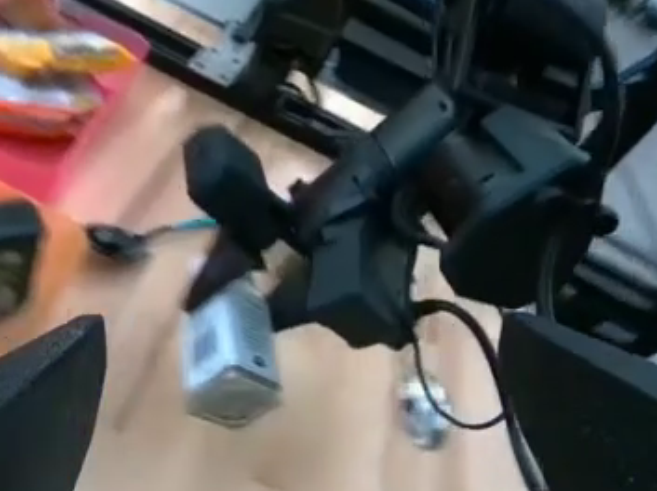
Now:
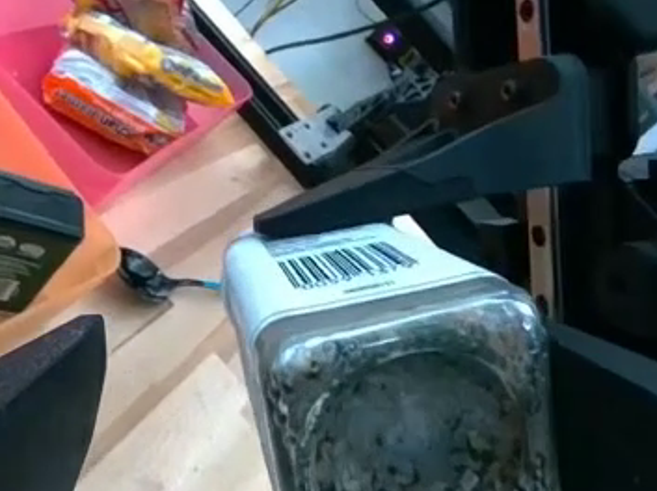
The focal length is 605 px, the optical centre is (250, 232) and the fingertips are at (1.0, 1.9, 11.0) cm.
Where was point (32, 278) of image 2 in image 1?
[18, 280]
